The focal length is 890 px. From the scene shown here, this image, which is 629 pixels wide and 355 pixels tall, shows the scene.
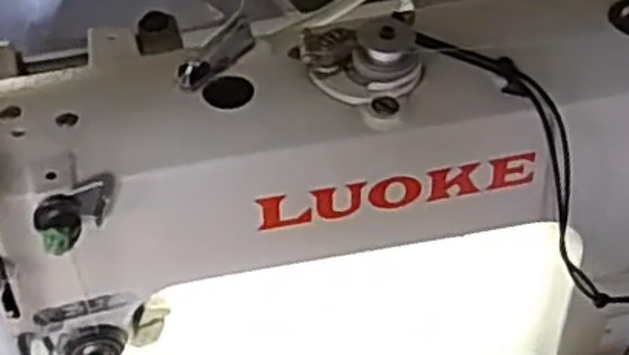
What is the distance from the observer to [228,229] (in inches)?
15.21

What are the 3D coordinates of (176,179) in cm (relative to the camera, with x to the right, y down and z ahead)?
(-5.4, 0.0, 36.4)

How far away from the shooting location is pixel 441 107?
0.379 meters

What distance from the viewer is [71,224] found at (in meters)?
0.348

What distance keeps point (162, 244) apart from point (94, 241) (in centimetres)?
2.8

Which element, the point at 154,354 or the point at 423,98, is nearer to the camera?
the point at 423,98

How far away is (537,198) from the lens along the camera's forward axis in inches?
16.27

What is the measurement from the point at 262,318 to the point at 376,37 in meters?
0.260

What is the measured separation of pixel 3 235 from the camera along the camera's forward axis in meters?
0.360

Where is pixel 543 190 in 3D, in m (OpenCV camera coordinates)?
(0.108, 0.006, 0.412)

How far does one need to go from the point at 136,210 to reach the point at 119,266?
0.031m

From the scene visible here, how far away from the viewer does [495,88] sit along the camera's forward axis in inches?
15.20

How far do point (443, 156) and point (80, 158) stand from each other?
0.148 metres

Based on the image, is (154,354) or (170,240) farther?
(154,354)

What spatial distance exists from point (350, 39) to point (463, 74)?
5.3 centimetres

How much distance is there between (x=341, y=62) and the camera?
39.0 centimetres

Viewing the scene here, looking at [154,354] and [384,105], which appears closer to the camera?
[384,105]

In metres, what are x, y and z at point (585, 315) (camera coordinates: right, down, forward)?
(0.164, 0.084, 0.533)

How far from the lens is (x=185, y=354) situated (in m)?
0.569

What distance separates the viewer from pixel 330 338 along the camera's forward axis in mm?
575

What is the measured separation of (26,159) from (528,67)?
214mm
